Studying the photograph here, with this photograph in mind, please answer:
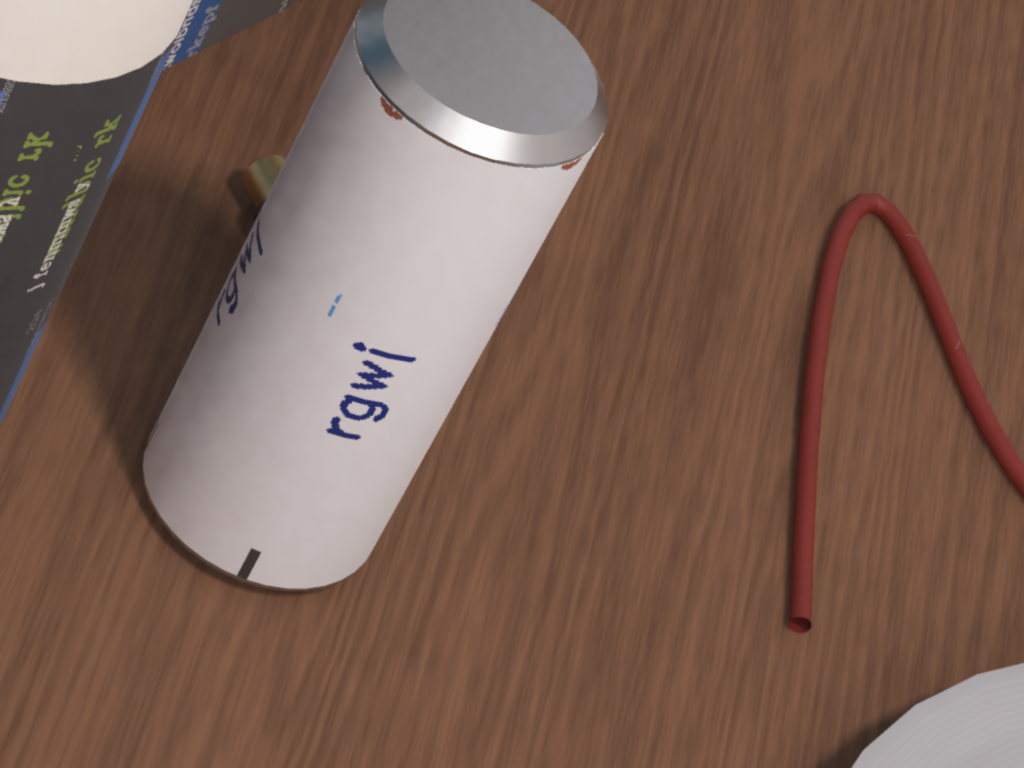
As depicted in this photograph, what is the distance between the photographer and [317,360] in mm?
829

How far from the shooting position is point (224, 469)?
2.801 feet

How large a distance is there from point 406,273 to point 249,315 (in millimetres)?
42

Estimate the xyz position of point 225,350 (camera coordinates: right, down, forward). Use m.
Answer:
(-0.058, -0.007, 0.845)

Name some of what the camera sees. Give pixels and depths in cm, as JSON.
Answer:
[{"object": "can", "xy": [371, 284], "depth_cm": 81.4}]

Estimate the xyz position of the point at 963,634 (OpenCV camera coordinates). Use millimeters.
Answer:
(103, 57, 955)

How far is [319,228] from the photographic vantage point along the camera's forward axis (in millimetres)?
814

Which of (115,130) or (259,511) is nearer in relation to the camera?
(115,130)

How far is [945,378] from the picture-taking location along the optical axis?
102.0 cm

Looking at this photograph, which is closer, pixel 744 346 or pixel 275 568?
pixel 275 568

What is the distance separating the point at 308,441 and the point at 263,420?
0.01 meters

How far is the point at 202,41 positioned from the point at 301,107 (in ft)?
0.09

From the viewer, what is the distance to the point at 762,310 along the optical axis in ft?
3.31

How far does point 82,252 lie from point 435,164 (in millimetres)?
157

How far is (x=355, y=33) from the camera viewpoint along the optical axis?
80.2 cm

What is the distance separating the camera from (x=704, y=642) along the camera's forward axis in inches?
36.16

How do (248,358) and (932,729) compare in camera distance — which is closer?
(248,358)

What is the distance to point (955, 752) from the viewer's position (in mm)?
898
